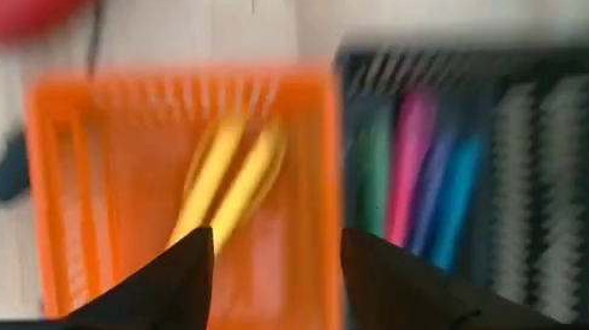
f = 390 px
find the forward offset of the orange tray at (182, 199) from the fingertips along the tool axis
I need it in m.
0.084 m
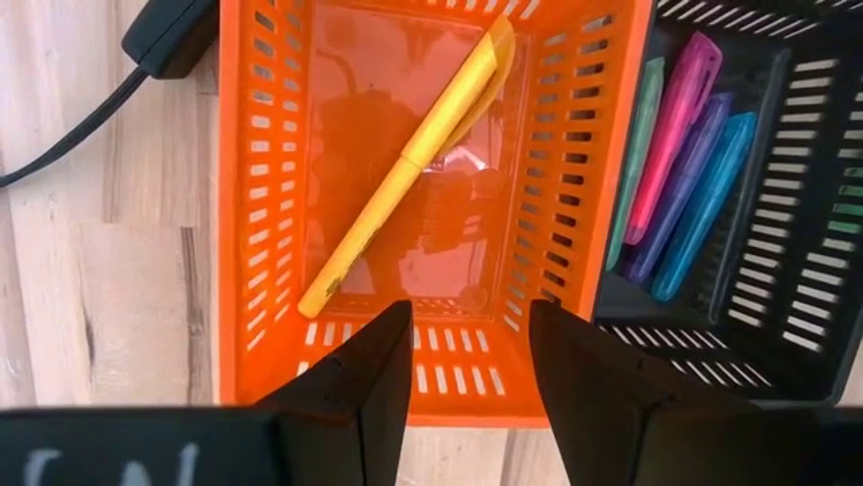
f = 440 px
find the forward offset of the orange tray at (258, 203) from the fingertips along the tool axis
I need it in m.
0.031 m
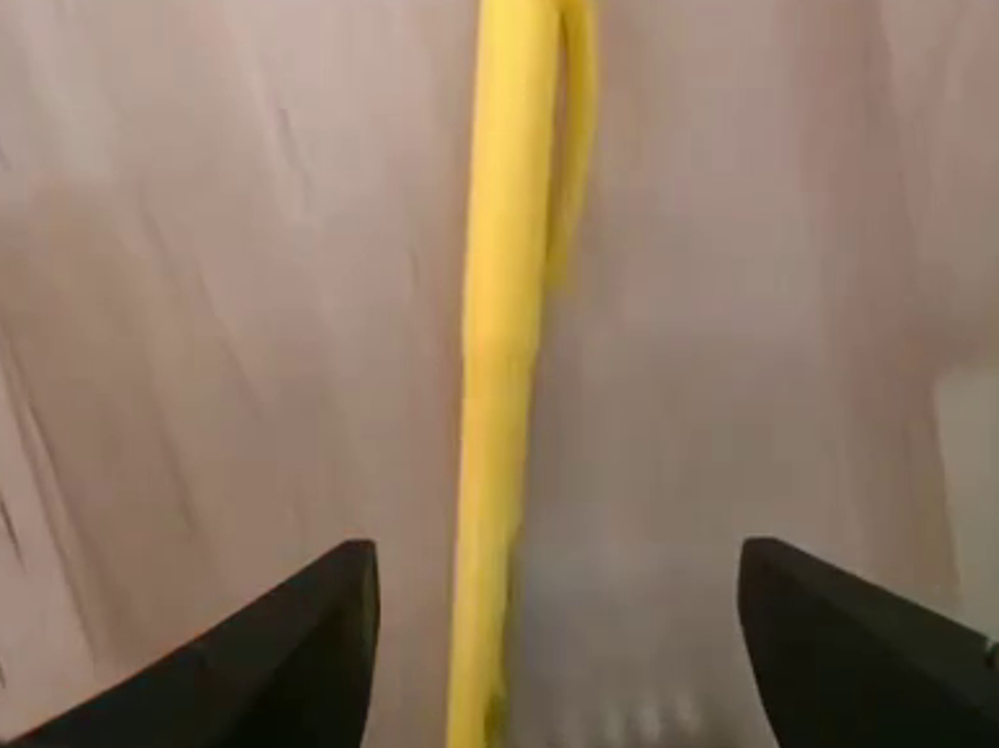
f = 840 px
find the forward offset of the yellow marker at (505, 353) from the fingertips along the tool axis
I need it in m.
0.021 m
